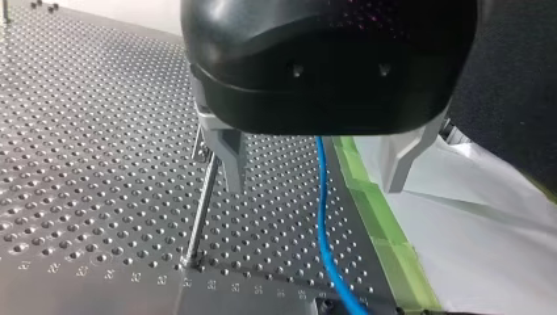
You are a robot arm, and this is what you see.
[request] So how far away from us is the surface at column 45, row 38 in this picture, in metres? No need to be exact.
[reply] From the lens, the surface at column 45, row 38 is about 0.65 metres away.
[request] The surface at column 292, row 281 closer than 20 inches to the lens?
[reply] yes
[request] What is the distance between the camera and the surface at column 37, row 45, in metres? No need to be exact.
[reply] The range from the camera to the surface at column 37, row 45 is 0.62 metres.
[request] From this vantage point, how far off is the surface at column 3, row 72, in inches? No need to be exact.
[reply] The depth of the surface at column 3, row 72 is 20 inches.
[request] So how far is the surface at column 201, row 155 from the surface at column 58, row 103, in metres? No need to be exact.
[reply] Taking depth into account, the surface at column 201, row 155 and the surface at column 58, row 103 are 0.32 metres apart.
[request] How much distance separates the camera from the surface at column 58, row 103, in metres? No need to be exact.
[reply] The z-distance from the camera to the surface at column 58, row 103 is 0.50 metres.
